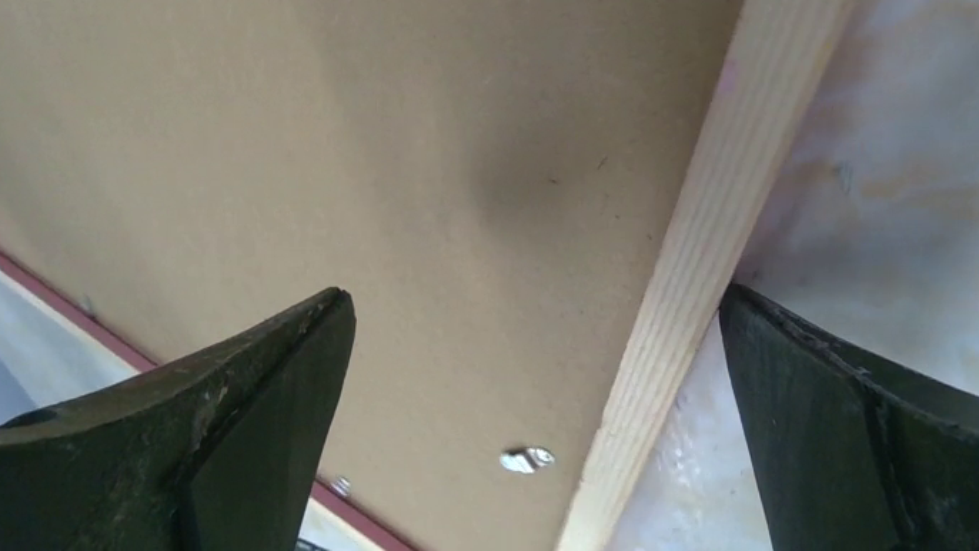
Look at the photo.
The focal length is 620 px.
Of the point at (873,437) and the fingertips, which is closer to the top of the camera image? The fingertips
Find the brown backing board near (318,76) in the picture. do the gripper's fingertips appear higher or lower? Lower
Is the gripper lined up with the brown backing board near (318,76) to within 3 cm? No
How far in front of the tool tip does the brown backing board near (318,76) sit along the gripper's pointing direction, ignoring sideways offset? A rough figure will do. ~3 in
